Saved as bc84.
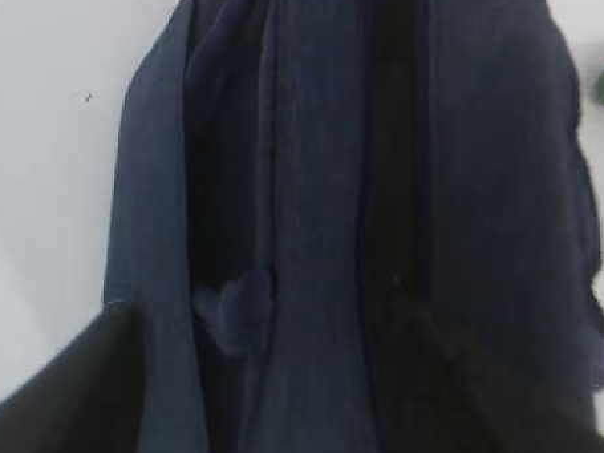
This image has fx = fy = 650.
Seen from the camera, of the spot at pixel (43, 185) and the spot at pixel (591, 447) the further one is the spot at pixel (43, 185).
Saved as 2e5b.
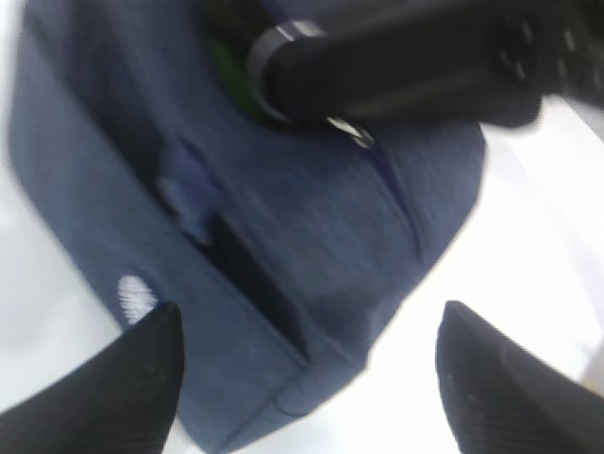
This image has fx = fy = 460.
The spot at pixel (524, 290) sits 42.8 cm from the camera.
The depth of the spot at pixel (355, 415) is 29.7 cm.
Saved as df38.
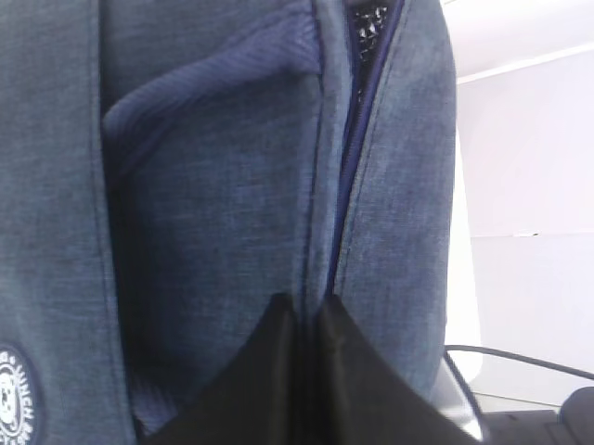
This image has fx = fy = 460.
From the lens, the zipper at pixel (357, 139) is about 10.5 cm away.
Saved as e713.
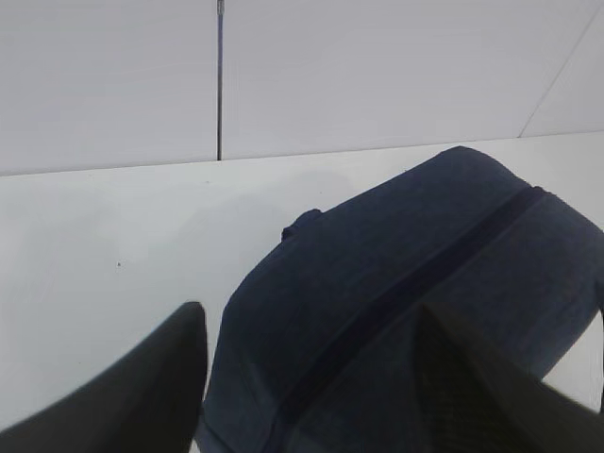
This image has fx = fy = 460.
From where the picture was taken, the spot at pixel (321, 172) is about 52.6 cm away.
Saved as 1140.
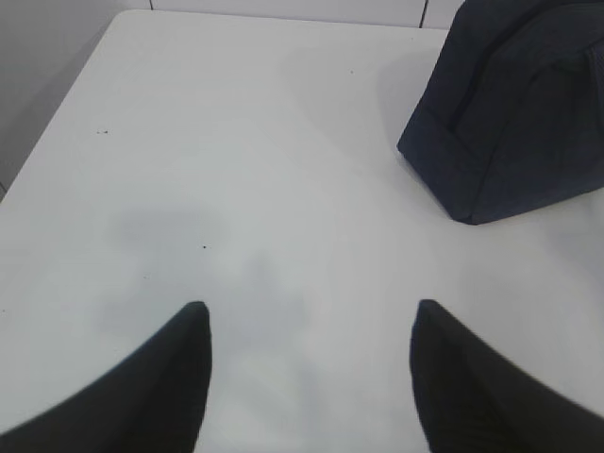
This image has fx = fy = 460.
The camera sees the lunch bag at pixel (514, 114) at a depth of 36.5 cm.
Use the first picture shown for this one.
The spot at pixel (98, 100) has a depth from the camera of 34.1 cm.
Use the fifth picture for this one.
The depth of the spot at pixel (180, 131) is 52.8 cm.
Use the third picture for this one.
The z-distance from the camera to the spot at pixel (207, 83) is 11.3 cm.
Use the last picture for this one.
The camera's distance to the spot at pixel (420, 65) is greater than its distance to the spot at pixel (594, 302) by 22.4 cm.
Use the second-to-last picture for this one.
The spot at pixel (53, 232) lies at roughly 41.7 cm from the camera.
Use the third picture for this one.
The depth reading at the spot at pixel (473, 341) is 68.8 cm.
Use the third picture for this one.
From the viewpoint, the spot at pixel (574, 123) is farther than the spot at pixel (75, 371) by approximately 72.8 cm.
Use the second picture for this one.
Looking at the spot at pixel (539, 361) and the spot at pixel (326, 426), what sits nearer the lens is the spot at pixel (539, 361).
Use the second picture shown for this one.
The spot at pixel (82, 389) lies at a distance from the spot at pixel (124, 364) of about 1.0 cm.
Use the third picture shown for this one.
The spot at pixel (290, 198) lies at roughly 10.6 cm from the camera.
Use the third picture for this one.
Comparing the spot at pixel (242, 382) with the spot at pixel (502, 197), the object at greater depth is the spot at pixel (502, 197).
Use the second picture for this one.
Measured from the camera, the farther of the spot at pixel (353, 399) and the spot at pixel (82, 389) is the spot at pixel (353, 399).
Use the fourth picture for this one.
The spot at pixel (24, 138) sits 42.3 cm from the camera.
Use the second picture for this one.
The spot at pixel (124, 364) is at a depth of 8.8 cm.
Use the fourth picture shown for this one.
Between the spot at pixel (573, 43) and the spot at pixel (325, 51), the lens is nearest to the spot at pixel (325, 51).
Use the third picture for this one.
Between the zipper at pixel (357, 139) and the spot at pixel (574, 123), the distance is 90.6 cm.
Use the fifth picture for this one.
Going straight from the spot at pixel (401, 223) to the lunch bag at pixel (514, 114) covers 14.2 cm.
